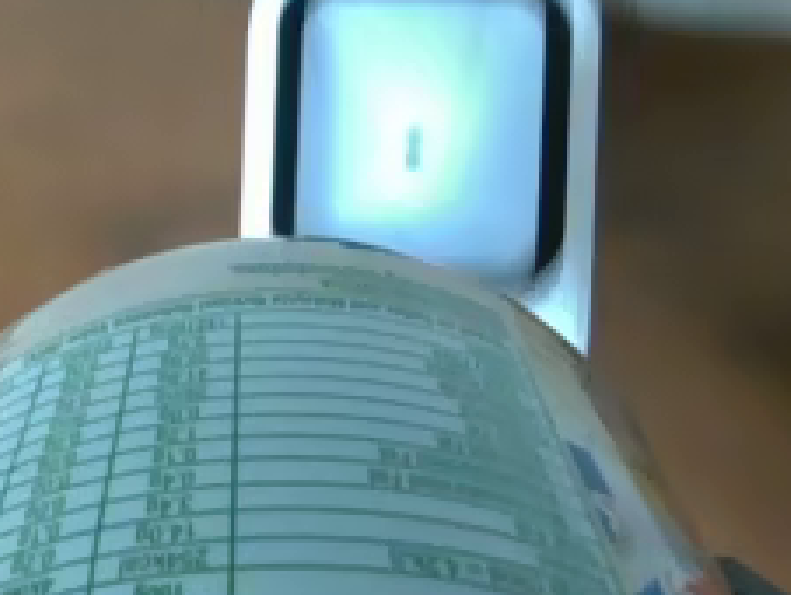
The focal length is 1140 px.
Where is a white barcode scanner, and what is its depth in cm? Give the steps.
Pixel: (421, 29)
Edges: (245, 125), (595, 141)
Apparent size = √((595 - 245)² + (141 - 125)²) = 350 px
True size ≈ 8.5 cm
Depth = focal length × true size / apparent size = 1140 × 8.5 / 350 = 27.7 cm
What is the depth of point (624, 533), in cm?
7.3
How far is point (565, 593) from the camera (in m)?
0.07
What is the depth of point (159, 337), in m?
0.09
